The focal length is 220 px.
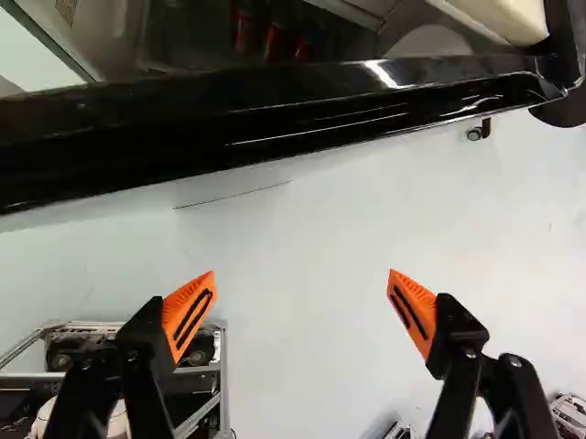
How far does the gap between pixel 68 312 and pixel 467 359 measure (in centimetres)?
108.7

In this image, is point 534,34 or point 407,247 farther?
point 407,247

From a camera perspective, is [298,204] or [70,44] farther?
[298,204]

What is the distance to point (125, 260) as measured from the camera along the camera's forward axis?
29.75 inches

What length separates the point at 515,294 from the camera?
1557 mm

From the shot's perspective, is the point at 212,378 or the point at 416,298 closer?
the point at 416,298

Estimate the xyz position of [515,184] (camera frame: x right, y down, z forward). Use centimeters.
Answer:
(141.7, -28.7, 142.3)

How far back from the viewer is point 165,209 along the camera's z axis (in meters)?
0.778

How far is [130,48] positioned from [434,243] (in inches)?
55.97

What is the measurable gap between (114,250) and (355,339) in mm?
1118

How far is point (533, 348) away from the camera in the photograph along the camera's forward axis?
1.729 meters

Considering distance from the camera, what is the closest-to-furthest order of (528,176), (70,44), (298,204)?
(70,44), (298,204), (528,176)

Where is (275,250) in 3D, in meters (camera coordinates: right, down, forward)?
(-0.115, 0.096, 0.941)

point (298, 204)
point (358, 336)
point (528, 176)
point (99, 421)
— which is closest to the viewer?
point (99, 421)

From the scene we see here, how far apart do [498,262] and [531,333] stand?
2.770 ft

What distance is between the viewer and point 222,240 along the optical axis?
865 millimetres

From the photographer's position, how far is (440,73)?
12.9cm

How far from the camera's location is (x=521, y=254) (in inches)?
60.18

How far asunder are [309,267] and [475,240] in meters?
1.101

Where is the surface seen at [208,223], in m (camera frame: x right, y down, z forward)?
(-0.359, -0.016, 0.837)

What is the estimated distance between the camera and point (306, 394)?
1065 millimetres

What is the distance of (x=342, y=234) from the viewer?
1.045 metres

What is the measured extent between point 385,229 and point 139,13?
110.3 cm
